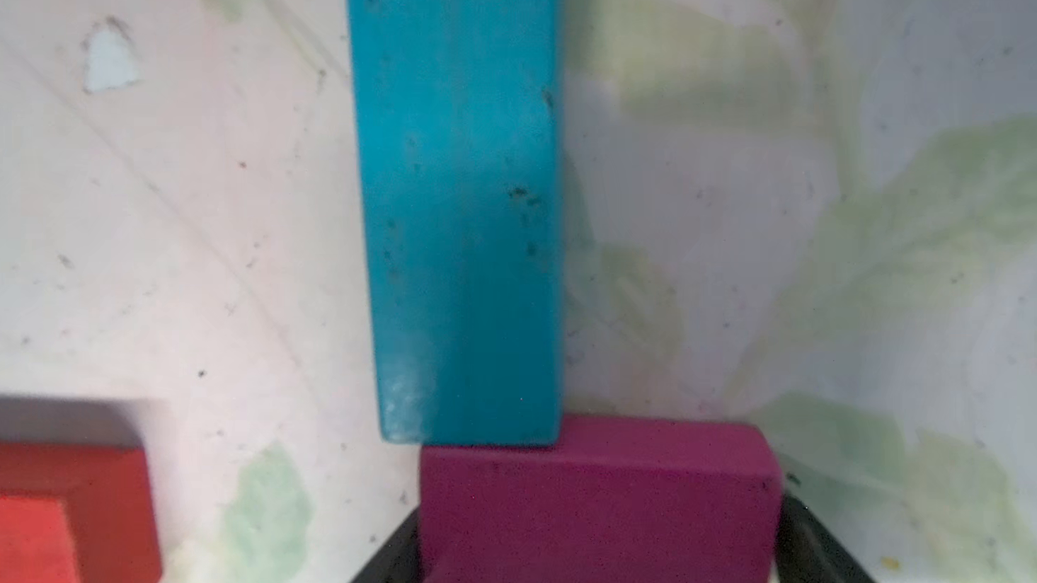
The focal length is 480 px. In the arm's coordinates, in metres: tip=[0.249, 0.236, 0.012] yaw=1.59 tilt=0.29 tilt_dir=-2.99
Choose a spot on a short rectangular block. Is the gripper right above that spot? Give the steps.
Short rectangular block: at (594, 526)
Spot straight below the gripper: (592, 516)
Gap right in the picture ≈ 0.000 m
Gap up in the picture ≈ 0.010 m, ignoring height (the point only appears below the landing spot because of the viewpoint)
Picture right, in the arm's axes = (cos(yaw), sin(yaw)) = (cos(1.59), sin(1.59)) = (-0.019, 1.000)
Picture up, in the arm's axes = (-sin(yaw), cos(yaw)) = (-1.000, -0.019)
Move = gap right * picture right + gap up * picture up = 0.000 * (-0.019, 1.000) + 0.010 * (-1.000, -0.019) = (-0.010, 0.000) m
New position = tip + move = (0.249, 0.236) + (-0.010, 0.000) = (0.239, 0.236) m
Distance to move = sqrt((-0.010)^2 + 0.000^2) = 0.010 m
Lined up (within 0.02 m)? 0.010 < 0.02, so yes
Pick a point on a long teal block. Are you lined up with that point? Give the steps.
Long teal block: at (457, 123)
Spot straight below the gripper: (592, 516)
Gap right in the picture ≈ -0.020 m
Gap up in the picture ≈ 0.070 m
Picture right, in the arm's axes = (cos(yaw), sin(yaw)) = (cos(1.59), sin(1.59)) = (-0.019, 1.000)
Picture up, in the arm's axes = (-sin(yaw), cos(yaw)) = (-1.000, -0.019)
Move = gap right * picture right + gap up * picture up = -0.020 * (-0.019, 1.000) + 0.070 * (-1.000, -0.019) = (-0.070, -0.021) m
New position = tip + move = (0.249, 0.236) + (-0.070, -0.021) = (0.179, 0.215) m
Distance to move = sqrt((-0.070)^2 + (-0.021)^2) = 0.073 m
Lined up (within 0.02 m)? 0.073 >= 0.02, so no
